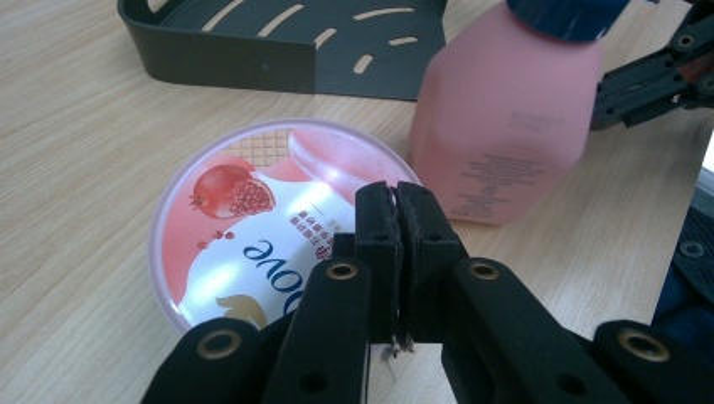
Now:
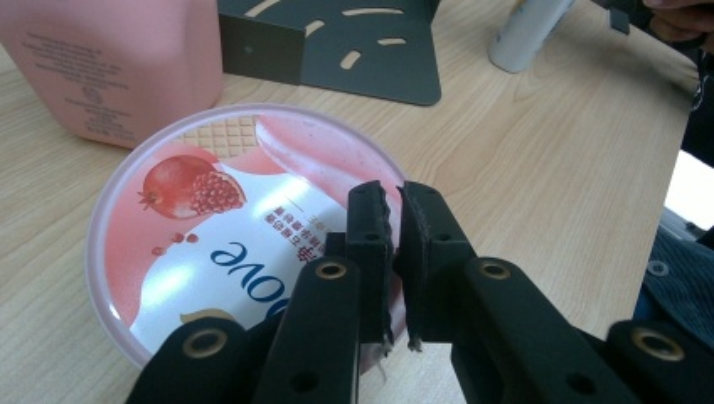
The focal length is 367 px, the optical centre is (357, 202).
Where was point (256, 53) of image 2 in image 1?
[273, 68]
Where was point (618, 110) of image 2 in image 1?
hidden
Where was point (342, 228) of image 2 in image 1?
[352, 229]
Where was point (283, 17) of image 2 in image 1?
[295, 31]
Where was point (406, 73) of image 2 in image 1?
[418, 71]
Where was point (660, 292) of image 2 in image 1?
[695, 273]
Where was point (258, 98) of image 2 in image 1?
[278, 110]
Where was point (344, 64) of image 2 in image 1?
[357, 69]
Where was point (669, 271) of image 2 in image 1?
[704, 252]
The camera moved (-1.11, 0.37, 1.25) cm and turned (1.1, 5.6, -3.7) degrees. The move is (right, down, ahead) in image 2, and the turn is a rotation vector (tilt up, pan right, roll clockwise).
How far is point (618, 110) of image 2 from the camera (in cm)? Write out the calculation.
Same point in image 1: hidden, so can't triangulate
Estimated depth ≈ 30.7 cm
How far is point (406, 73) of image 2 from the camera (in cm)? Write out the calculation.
Same point in image 1: (418, 71)
Lens distortion: small
With the camera's turn undone = (418, 71) rotated by (-1.1, -5.6, 3.7) degrees = (389, 83)
Disparity in x = 389 - 406 = -17 px
Pixels from centre = 389 - 357 = 32 px
Depth = (focal length × move right - pixels from centre × move ahead) / disparity = (367 × (-1.11) - 32 × 1.25) / (-17) = (-407.37 - 40) / (-17) = -447.37 / (-17) = 26.3 cm
